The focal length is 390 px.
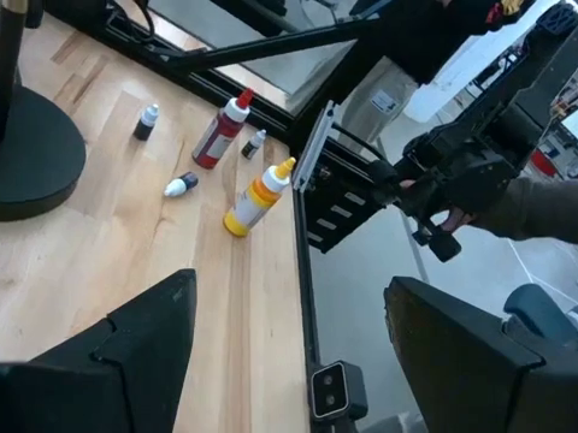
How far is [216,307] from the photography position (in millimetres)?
383

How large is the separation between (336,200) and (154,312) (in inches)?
27.48

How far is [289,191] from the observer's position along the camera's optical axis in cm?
59.5

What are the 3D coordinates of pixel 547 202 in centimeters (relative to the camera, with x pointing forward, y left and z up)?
(45.0, -28.4, 1.5)

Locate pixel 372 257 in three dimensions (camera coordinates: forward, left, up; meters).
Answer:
(2.341, -0.487, -0.245)

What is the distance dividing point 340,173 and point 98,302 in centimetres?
50.6

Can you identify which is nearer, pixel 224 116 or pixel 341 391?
pixel 341 391

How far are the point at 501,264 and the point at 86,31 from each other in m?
3.802

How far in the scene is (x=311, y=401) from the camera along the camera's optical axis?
14.93 inches

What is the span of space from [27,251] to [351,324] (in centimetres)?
170.4

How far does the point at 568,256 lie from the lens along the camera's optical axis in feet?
16.707

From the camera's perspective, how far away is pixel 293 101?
0.729 metres

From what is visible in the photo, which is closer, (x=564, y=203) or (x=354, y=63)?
(x=564, y=203)

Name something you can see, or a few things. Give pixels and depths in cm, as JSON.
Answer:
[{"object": "yellow bottle", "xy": [257, 200], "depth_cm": 42.8}, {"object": "red bottle", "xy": [222, 130], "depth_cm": 46.6}]

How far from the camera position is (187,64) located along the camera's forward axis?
0.567 m

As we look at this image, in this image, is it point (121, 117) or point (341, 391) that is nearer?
point (341, 391)

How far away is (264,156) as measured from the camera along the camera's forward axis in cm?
61.0

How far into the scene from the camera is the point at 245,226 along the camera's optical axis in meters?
0.453
